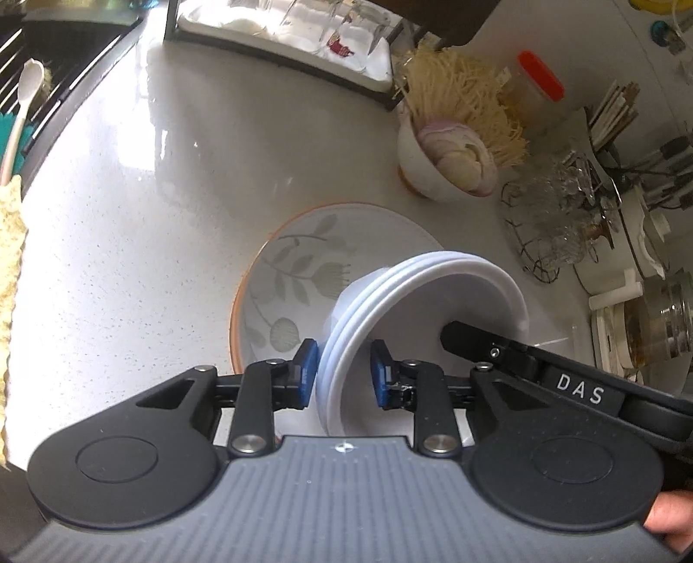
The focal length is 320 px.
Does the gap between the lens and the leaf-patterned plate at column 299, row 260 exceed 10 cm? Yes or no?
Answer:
yes
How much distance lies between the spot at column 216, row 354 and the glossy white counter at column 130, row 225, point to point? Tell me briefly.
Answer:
roughly 11.2 cm
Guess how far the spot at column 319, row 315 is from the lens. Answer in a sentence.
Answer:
The depth is 21.9 cm.
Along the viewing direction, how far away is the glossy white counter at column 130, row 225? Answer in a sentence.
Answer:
That's 19.6 cm.
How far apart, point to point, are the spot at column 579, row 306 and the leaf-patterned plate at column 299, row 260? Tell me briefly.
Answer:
Just about 53.3 cm.
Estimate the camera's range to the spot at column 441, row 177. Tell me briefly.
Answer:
Approximately 26.9 cm.
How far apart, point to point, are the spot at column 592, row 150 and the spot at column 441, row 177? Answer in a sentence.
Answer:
It comes to 38.1 cm.
